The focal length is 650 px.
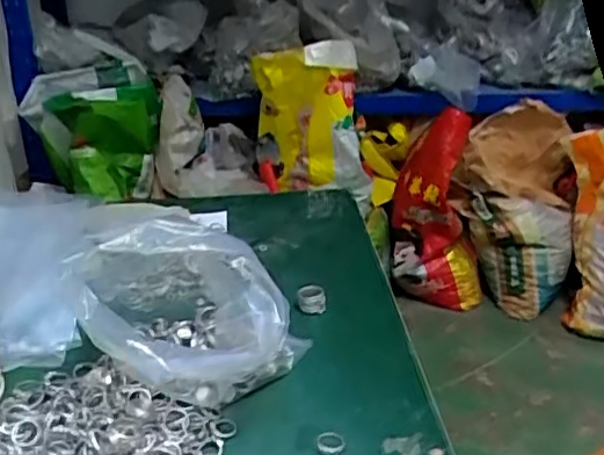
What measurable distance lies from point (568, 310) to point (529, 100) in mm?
622

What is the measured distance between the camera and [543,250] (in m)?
1.844

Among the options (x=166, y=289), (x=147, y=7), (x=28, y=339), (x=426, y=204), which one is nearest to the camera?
(x=28, y=339)

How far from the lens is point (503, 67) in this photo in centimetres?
187.6

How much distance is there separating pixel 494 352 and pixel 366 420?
1.316 metres

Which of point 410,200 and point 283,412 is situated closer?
point 283,412

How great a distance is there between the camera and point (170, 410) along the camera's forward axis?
542 mm

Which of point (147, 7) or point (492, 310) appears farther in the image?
point (492, 310)

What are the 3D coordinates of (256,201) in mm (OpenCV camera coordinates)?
(-62, -36, 900)

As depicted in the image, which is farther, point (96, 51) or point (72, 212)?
point (96, 51)

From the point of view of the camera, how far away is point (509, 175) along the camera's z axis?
1874 mm

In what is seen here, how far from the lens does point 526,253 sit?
6.045 feet

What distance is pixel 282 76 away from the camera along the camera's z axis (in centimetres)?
162.9

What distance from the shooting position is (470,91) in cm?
182.4

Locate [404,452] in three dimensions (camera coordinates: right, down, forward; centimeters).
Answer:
(8.1, 17.8, 51.9)

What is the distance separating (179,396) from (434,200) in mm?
1339

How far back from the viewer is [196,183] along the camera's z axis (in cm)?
176.5

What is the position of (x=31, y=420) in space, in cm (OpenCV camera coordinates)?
(-20.7, 14.8, 50.4)

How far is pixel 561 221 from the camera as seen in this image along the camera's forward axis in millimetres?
1901

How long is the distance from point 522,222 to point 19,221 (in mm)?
1459

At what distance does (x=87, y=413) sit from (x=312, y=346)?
0.697 feet

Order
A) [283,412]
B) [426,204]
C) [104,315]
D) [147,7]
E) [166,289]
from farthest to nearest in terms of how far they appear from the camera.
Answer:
[426,204] → [147,7] → [166,289] → [283,412] → [104,315]

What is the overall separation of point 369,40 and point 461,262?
0.678 metres
